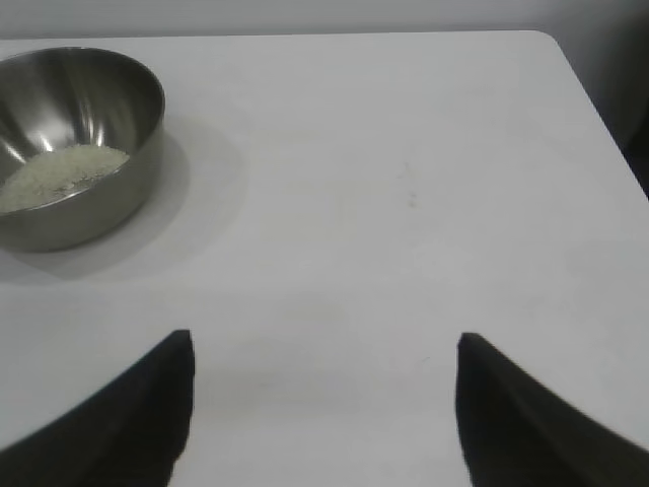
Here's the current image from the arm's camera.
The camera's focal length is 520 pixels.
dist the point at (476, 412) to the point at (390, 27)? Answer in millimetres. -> 625 millimetres
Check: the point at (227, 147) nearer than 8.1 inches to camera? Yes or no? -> no
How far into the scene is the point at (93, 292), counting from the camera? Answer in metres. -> 0.379 metres
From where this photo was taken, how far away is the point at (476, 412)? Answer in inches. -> 4.2 inches
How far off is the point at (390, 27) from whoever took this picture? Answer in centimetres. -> 65.7 centimetres
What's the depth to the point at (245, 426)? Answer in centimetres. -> 31.3 centimetres
